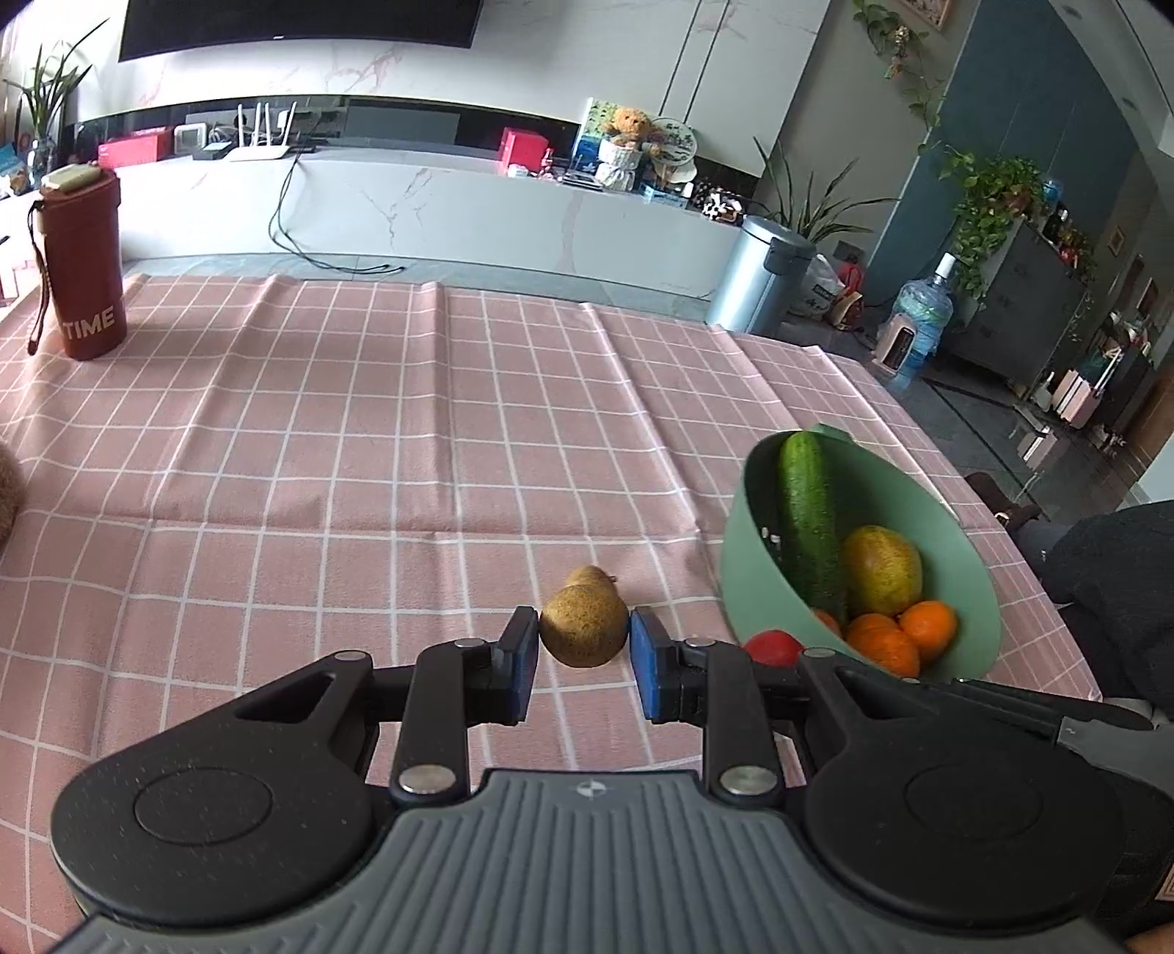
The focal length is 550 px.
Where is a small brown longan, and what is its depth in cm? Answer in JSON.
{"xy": [585, 624], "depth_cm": 14.6}
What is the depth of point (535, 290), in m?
1.586
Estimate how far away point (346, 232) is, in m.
1.417
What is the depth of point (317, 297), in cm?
46.5
